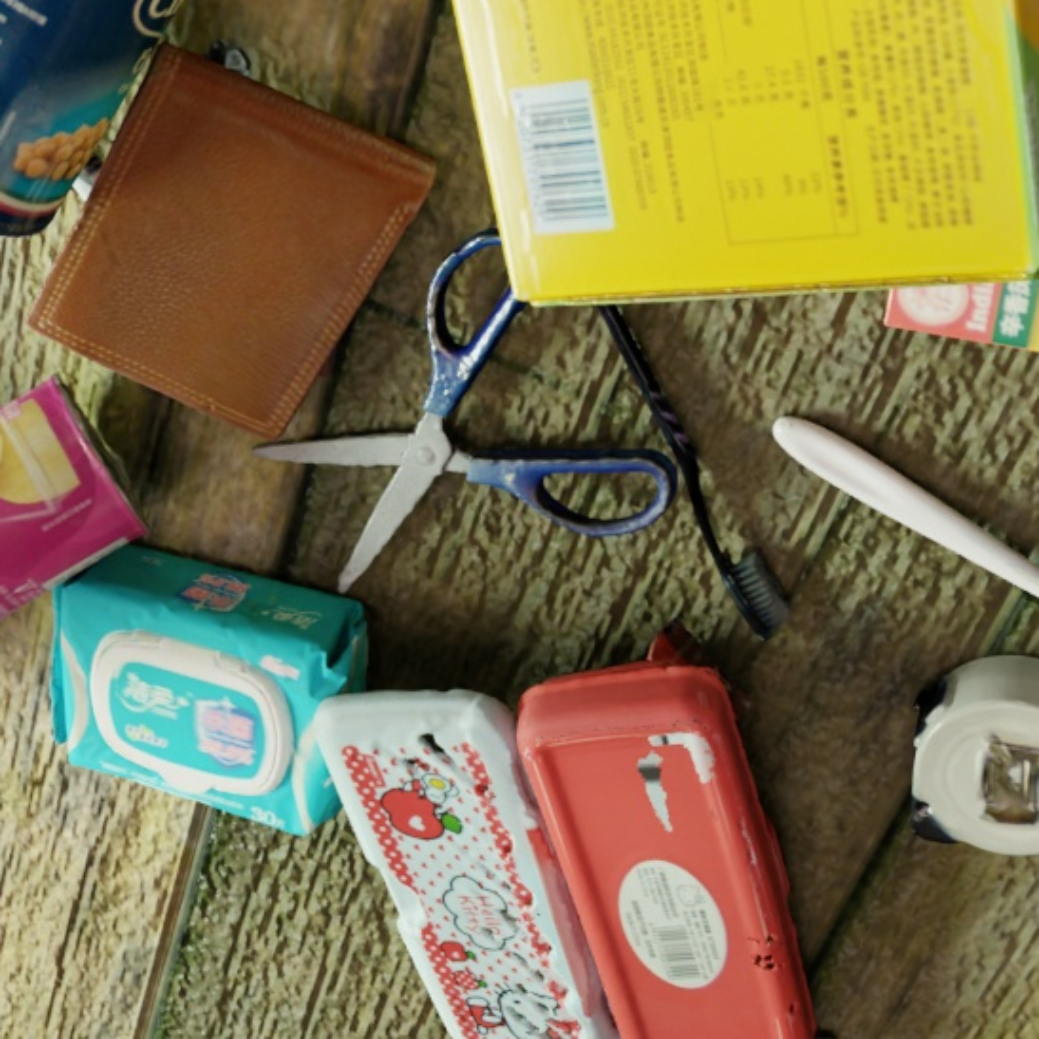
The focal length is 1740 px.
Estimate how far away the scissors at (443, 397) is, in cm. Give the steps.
Edges: (256, 448), (676, 488)
Actual size across the view ≈ 14.9 cm
Apparent size = √((676 − 256)² + (488 − 448)²) = 422 px
Depth = focal length × actual size / apparent size = 1740 × 14.9 / 422 = 61.4 cm
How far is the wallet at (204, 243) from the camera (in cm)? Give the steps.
Edges: (302, 103), (163, 395)
Actual size across the view ≈ 11.1 cm
Apparent size = √((302 − 163)² + (395 − 103)²) = 323 px
Depth = focal length × actual size / apparent size = 1740 × 11.1 / 323 = 59.8 cm
